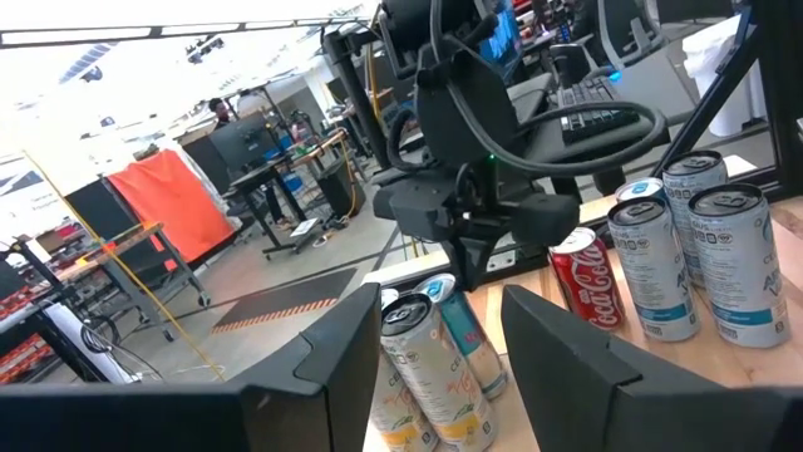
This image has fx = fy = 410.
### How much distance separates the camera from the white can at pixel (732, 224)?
33.9cm

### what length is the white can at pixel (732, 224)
15.9cm

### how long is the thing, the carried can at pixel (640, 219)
15.8cm

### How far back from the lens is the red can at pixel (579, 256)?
45.0cm

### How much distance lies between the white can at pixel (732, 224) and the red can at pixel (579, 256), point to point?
14.2cm

